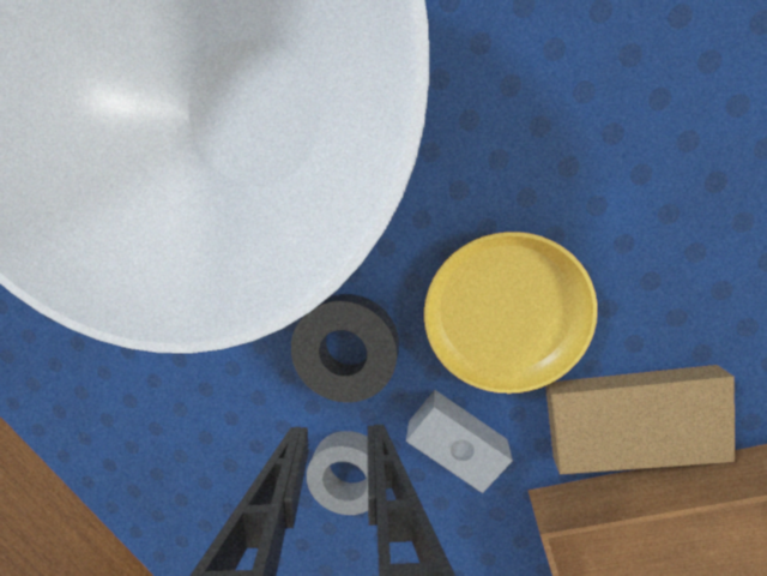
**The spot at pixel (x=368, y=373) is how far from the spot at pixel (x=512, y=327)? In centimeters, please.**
~9.7 centimetres.

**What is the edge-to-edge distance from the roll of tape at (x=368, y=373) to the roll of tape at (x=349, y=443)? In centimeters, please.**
~3.3 centimetres.

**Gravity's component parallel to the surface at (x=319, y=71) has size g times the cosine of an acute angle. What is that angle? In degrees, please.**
~52 degrees.

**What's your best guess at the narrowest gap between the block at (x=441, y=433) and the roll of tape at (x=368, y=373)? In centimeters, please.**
~3.2 centimetres.

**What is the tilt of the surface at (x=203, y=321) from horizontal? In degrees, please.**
~81 degrees.

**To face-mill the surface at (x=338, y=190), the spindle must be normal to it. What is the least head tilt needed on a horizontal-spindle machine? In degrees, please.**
~45 degrees.

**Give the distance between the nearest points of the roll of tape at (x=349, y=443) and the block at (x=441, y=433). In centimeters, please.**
~3.0 centimetres.

